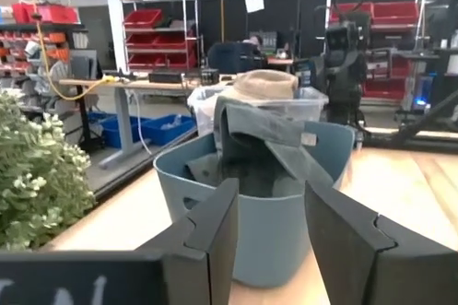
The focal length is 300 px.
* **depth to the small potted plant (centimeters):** 21
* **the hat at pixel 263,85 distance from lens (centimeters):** 54
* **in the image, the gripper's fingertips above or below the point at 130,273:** above
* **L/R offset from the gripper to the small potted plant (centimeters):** left: 17
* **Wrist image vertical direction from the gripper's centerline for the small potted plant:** down
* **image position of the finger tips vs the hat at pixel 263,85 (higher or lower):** lower
